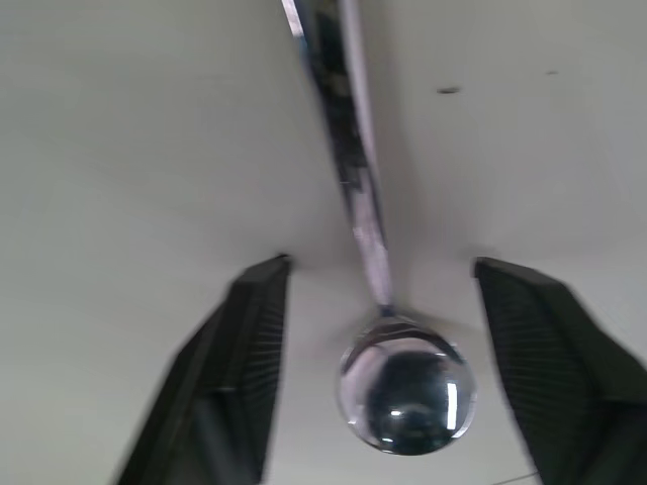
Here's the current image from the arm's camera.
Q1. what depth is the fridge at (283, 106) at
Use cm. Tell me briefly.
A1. I can't tell, because I don't see any fridge.

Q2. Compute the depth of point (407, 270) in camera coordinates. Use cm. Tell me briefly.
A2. 10.4 centimeters, roughly.

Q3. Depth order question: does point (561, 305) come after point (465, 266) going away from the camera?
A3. No

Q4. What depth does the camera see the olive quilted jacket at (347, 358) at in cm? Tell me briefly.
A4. The camera can't see the olive quilted jacket from here.

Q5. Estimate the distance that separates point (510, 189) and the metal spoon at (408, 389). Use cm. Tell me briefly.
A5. Around 5.4 centimeters.

